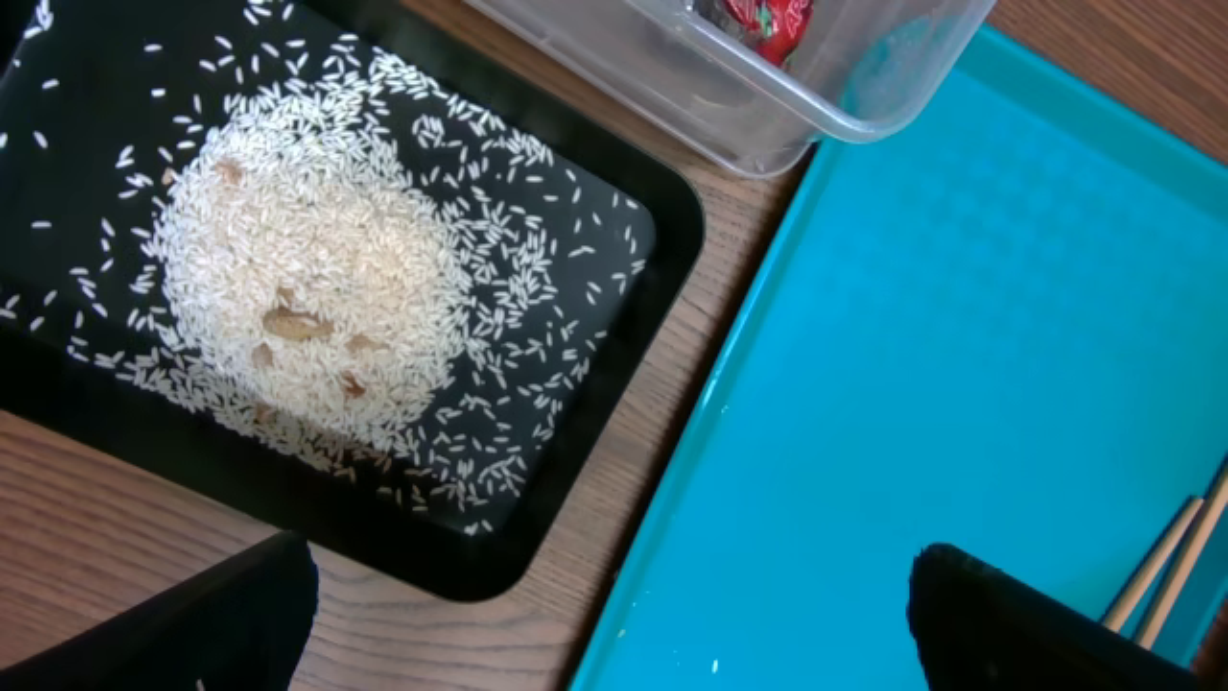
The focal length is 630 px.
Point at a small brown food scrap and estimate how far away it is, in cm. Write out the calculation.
Location: (292, 325)
Edge pixels: (263, 318), (329, 333)
Size in the image = √((329 - 263)² + (333 - 318)²) = 68 px
Real size ≈ 2.6 cm
Depth = focal length × real size / size in the image = 630 × 2.6 / 68 = 24.1 cm
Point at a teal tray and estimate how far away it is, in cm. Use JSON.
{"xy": [966, 396], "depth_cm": 30.1}
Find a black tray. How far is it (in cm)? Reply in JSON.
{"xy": [58, 392], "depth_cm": 23.5}
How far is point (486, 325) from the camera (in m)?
0.26
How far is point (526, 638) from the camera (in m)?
0.29
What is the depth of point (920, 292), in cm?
29.1
